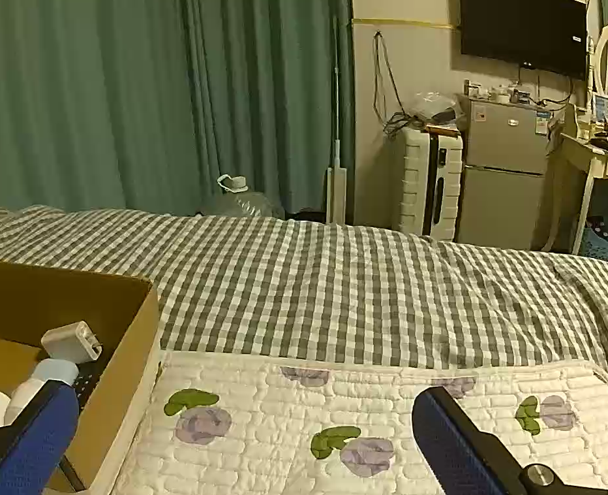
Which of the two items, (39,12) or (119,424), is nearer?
(119,424)

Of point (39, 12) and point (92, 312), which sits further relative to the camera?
point (39, 12)

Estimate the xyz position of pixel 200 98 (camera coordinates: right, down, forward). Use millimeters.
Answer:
(-572, -865, 2152)

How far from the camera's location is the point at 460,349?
0.384 m

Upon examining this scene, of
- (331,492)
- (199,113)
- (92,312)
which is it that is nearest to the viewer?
(331,492)

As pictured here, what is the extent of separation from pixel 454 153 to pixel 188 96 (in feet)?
4.816

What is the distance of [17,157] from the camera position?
1050 millimetres

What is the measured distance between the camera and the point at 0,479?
0.053 metres

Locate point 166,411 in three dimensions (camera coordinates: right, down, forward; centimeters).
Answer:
(-12.1, 14.8, 32.5)

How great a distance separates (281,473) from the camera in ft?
0.930

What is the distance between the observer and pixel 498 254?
55.3 centimetres

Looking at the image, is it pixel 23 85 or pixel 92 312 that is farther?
pixel 23 85

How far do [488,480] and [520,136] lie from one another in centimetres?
185.3

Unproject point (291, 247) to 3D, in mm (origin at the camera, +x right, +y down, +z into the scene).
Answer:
(-17, 0, 529)

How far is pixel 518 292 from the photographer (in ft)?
1.502

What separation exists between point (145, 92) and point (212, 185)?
0.801m

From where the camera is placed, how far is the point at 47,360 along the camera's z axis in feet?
1.071

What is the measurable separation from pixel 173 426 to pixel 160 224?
14.13 inches

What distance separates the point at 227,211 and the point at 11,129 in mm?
933

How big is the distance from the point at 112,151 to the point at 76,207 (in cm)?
29.8

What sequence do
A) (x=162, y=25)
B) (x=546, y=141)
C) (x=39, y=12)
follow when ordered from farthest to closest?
(x=162, y=25), (x=546, y=141), (x=39, y=12)

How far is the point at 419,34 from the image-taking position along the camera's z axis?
1808mm

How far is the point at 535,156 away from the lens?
1.592 metres
